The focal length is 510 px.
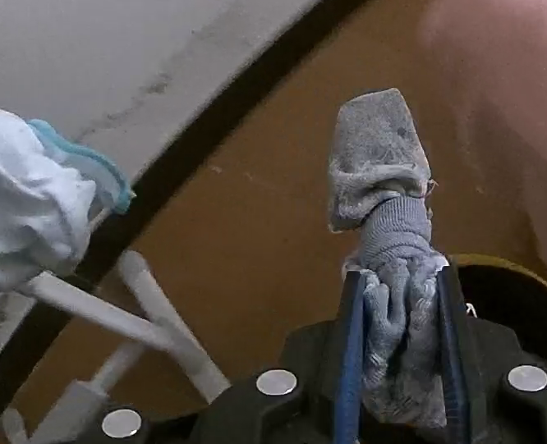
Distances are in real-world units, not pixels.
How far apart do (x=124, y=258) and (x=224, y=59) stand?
1.554 ft

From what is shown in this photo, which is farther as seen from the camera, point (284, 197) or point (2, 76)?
point (284, 197)

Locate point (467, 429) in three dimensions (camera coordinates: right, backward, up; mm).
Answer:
(27, -68, -32)

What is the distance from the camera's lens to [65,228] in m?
0.107

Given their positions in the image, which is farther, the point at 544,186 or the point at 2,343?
the point at 2,343

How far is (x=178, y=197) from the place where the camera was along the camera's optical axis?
1077mm

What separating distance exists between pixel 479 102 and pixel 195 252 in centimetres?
68.9

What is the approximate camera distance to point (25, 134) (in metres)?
0.113

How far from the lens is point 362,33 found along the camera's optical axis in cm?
105.6

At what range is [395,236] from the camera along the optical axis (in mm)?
115

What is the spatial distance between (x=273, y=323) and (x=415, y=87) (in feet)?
1.673

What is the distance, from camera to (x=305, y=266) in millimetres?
854

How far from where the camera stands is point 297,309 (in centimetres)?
82.6

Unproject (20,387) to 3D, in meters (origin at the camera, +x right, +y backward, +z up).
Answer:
(-0.627, -1.071, -0.401)

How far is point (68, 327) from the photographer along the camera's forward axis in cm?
107.0

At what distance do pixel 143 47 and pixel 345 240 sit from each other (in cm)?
51.2

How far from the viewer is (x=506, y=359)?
80 mm

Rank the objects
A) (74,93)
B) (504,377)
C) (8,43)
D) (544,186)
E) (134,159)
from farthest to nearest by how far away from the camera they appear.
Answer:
(134,159), (74,93), (8,43), (544,186), (504,377)

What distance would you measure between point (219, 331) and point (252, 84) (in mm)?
513

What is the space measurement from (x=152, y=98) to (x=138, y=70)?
0.069 m

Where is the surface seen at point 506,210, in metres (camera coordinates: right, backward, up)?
(0.352, -0.715, 0.014)

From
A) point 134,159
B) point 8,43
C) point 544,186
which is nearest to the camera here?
point 544,186

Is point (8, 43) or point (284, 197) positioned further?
point (284, 197)
